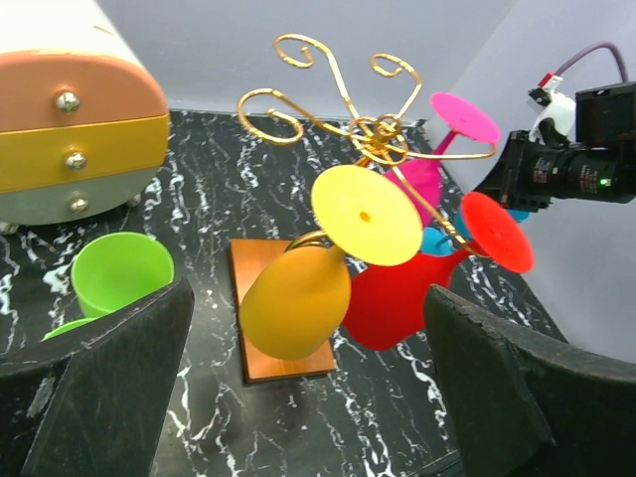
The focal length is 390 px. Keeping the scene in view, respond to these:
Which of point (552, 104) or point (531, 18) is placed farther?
point (531, 18)

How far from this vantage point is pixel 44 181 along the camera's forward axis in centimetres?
43.1

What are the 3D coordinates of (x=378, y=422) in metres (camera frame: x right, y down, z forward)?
(0.091, 0.244, 0.521)

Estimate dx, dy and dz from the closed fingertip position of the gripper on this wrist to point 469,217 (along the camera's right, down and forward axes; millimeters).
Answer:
(119, -37, 138)

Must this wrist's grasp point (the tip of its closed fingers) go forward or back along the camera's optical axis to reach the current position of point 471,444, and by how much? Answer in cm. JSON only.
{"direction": "back", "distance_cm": 4.5}

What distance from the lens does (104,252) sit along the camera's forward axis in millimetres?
367

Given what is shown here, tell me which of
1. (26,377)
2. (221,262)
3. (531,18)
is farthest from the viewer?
(531,18)

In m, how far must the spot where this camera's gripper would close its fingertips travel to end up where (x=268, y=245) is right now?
0.458

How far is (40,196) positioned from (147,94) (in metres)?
0.173

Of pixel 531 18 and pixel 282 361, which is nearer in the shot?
pixel 282 361

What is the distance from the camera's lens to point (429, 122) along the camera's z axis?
1090mm

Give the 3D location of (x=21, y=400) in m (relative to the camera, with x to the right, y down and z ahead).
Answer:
(-0.047, 0.026, 0.063)

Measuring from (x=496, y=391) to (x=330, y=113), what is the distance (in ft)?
3.000

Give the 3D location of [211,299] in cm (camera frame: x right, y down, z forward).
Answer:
(-13.8, 8.1, 53.9)

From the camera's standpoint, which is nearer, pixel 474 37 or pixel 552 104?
pixel 552 104

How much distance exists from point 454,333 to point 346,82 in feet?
2.815

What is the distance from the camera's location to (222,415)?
456 millimetres

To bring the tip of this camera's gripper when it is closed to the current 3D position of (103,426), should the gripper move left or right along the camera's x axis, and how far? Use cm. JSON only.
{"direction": "left", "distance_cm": 4.5}

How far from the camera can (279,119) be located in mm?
847

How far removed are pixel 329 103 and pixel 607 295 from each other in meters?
0.697

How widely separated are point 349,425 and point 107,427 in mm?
470

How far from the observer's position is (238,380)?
48.8cm

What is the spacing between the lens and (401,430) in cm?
52.6

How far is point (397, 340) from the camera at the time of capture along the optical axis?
38.6cm

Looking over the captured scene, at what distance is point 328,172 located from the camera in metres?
0.247

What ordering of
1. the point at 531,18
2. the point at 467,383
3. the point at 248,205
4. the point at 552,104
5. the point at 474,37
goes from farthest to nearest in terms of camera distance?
the point at 474,37
the point at 531,18
the point at 248,205
the point at 552,104
the point at 467,383

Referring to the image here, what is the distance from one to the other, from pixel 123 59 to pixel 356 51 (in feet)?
1.843
